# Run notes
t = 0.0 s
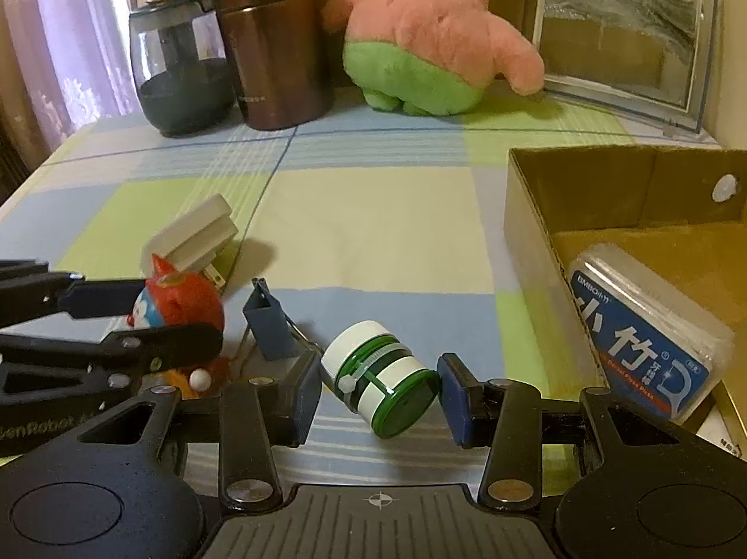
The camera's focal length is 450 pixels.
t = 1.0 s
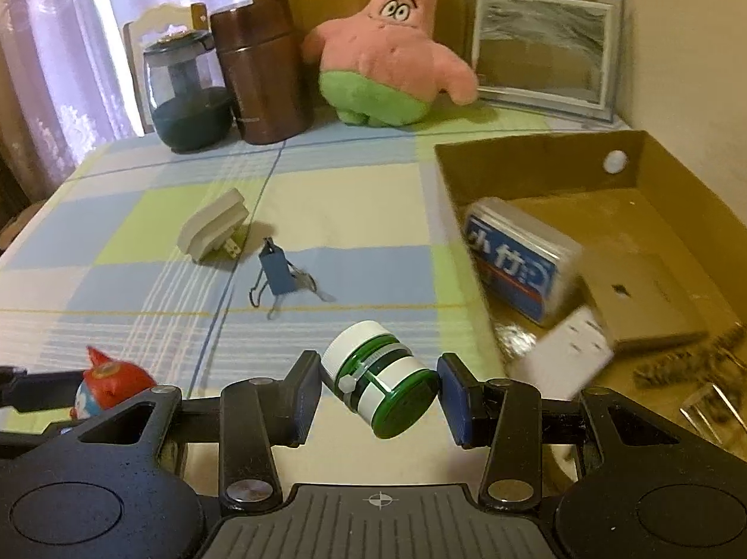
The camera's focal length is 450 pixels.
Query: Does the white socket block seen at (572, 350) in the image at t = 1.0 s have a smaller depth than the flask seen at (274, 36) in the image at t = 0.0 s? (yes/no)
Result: Yes
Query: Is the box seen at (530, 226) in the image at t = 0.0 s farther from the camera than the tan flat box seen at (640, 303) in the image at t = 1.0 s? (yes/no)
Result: No
